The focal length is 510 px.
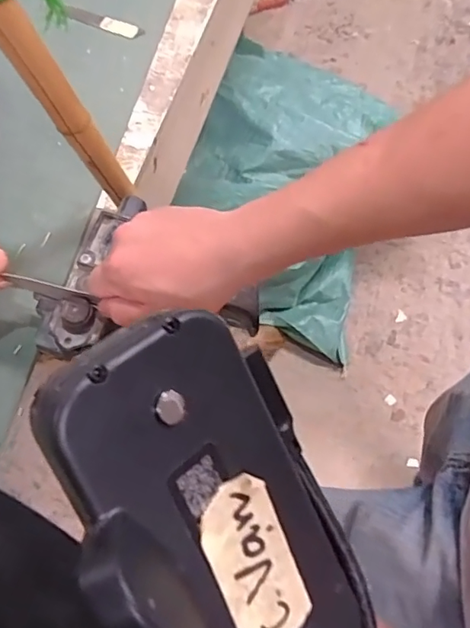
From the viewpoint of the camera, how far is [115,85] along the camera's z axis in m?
0.503

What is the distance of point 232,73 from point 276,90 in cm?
11.0

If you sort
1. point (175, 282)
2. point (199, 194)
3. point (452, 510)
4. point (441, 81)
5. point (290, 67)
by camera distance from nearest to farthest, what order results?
point (175, 282) < point (452, 510) < point (199, 194) < point (290, 67) < point (441, 81)

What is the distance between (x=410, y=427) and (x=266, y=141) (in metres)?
0.712

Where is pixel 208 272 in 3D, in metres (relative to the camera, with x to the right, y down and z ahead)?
(-0.017, -0.026, 0.309)

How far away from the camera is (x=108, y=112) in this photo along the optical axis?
0.488 meters

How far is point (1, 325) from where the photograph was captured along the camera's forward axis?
40.9 centimetres

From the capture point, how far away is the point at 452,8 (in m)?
1.739

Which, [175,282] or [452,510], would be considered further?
[452,510]

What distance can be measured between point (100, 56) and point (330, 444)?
36.67 inches

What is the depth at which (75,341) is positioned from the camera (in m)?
0.366

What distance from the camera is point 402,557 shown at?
467 mm

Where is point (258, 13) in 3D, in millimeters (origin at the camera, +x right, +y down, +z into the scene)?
(80, -1024, 1666)

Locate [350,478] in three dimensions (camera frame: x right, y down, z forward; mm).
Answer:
(241, 343, 1144)

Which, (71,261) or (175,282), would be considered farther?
(71,261)

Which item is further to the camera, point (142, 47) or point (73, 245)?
point (142, 47)

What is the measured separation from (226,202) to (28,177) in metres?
0.734

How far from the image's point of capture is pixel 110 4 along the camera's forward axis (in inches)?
21.59

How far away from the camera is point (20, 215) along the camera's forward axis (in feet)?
1.470

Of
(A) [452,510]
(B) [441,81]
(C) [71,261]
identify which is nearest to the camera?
(C) [71,261]

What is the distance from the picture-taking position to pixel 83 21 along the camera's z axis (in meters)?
0.537

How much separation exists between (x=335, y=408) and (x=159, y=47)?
89.0cm

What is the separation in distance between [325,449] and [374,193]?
3.164 feet
